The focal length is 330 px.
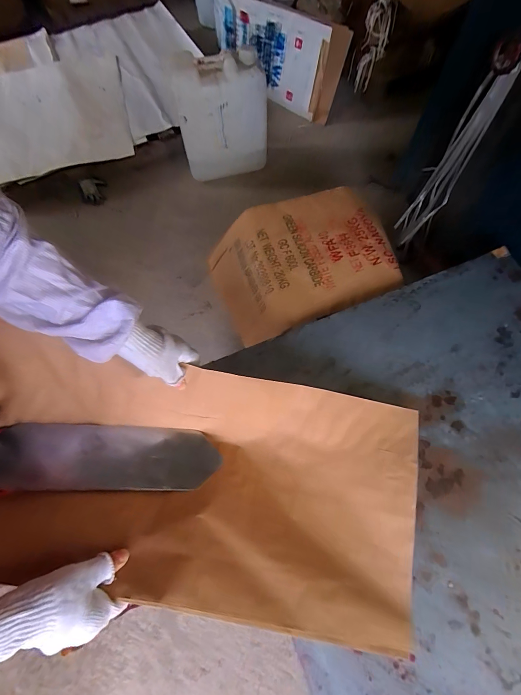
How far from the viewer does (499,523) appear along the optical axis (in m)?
0.580

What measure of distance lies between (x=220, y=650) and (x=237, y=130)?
1.762 meters

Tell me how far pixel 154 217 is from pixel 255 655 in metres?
1.666

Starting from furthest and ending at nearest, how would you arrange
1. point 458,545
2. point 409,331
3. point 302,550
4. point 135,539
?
point 409,331, point 458,545, point 302,550, point 135,539

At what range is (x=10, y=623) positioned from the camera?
0.311 m

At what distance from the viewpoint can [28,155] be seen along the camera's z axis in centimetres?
152.4

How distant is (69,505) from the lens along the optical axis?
43.7cm

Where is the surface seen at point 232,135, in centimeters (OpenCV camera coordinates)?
(-11.6, -87.9, 136.0)

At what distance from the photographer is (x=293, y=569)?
475 mm

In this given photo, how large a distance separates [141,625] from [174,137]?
188.3 centimetres

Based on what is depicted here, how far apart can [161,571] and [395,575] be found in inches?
14.27

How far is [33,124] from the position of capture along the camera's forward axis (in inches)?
63.09

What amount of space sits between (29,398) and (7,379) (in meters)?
0.041

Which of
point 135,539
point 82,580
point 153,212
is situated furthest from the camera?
point 153,212

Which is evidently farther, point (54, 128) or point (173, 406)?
point (54, 128)

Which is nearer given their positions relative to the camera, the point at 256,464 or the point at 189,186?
the point at 256,464

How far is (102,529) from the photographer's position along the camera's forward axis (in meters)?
0.424

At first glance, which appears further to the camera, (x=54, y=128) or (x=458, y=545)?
(x=54, y=128)

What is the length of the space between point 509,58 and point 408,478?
31.83 inches

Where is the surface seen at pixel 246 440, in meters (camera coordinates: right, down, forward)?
(-0.025, 0.162, 0.570)

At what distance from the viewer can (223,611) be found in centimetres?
39.9

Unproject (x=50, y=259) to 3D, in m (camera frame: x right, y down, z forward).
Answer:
(-0.245, -0.103, 0.383)

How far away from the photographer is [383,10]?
123.8 cm
